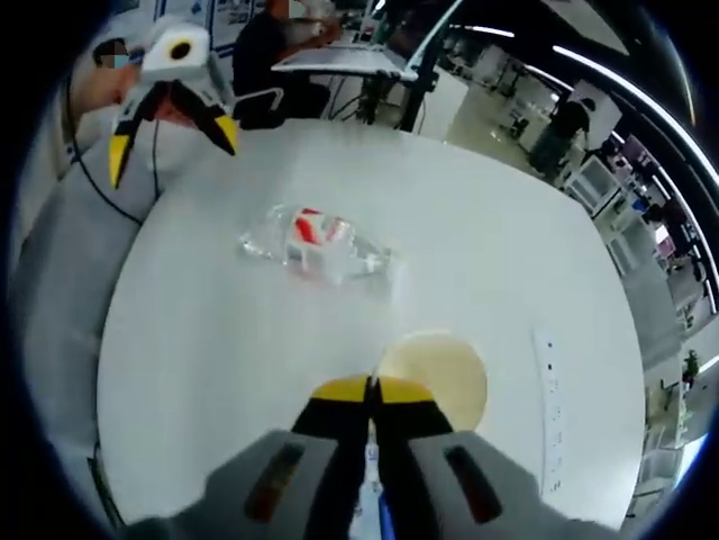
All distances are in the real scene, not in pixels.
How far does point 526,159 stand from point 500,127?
111.0cm

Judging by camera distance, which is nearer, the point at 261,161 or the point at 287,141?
the point at 261,161

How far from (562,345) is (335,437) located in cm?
37.3

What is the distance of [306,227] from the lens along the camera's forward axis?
20.3 centimetres

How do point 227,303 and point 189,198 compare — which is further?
point 189,198

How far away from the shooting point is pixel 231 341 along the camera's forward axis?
0.19m

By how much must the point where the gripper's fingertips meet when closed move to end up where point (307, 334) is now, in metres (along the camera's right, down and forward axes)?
(-0.071, 0.002, 0.083)

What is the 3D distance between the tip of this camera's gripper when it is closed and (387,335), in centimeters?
9.9

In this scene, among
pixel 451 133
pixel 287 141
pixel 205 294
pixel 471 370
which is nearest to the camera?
pixel 471 370

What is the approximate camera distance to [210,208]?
259 mm

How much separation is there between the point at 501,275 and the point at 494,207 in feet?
0.52

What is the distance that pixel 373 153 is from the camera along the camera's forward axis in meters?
0.39

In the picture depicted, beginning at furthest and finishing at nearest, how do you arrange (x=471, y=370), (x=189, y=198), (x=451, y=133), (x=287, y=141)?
(x=451, y=133)
(x=287, y=141)
(x=189, y=198)
(x=471, y=370)

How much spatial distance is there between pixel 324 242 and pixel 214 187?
232 mm

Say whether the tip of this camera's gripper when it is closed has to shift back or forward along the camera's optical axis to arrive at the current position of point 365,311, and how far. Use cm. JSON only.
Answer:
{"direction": "forward", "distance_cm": 10.8}

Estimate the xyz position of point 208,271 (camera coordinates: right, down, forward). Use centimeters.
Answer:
(-18.0, -0.2, 21.7)

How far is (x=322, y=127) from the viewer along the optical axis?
1.355 ft

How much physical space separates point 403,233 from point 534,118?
4.36 metres

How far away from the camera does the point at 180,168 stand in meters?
0.29

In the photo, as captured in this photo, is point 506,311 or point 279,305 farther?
point 506,311

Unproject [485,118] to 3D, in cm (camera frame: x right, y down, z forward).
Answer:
(213.0, -285.3, 329.1)

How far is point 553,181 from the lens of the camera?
237.3 centimetres

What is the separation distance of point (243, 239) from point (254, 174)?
0.13m

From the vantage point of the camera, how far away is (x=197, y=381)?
16.0cm

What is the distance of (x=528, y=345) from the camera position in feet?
0.82

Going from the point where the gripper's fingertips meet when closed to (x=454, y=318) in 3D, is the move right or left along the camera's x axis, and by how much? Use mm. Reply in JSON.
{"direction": "right", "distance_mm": 83}

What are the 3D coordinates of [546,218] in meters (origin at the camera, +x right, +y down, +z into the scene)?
(0.414, -0.128, 0.432)
